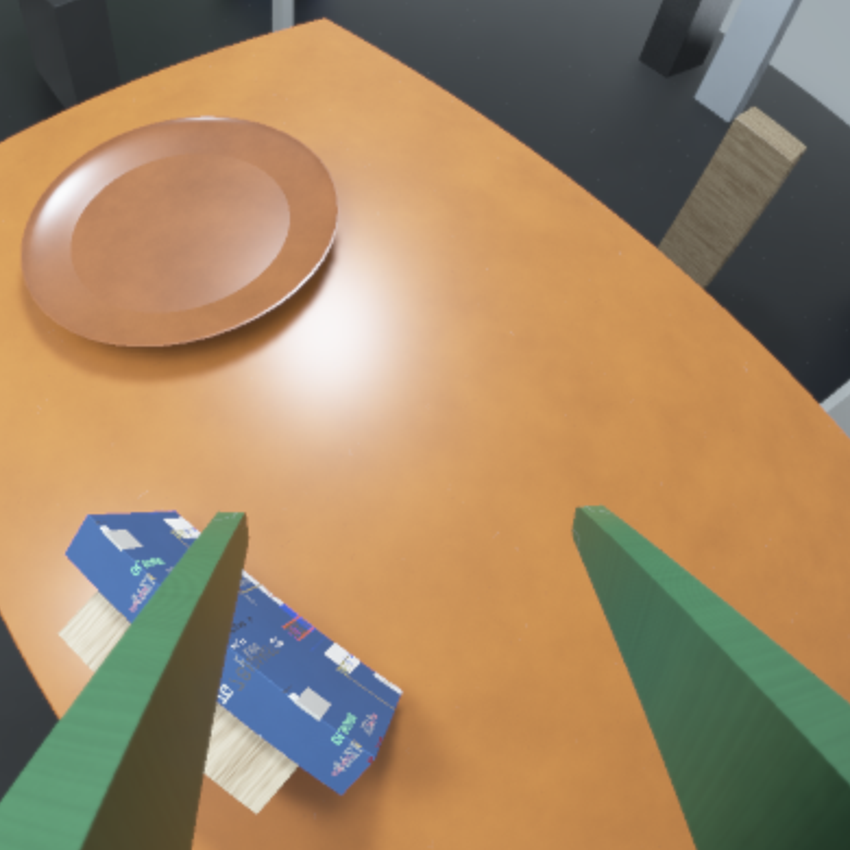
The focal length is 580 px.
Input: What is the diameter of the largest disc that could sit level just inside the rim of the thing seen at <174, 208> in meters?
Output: 0.256
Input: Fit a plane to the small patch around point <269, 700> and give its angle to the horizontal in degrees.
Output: 25
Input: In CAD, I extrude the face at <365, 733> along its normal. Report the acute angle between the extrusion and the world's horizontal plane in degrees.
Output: 26
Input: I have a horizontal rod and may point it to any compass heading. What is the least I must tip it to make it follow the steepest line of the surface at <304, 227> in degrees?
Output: 17
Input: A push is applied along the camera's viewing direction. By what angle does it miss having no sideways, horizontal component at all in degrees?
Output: 28
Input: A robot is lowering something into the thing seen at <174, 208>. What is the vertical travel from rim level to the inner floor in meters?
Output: 0.015
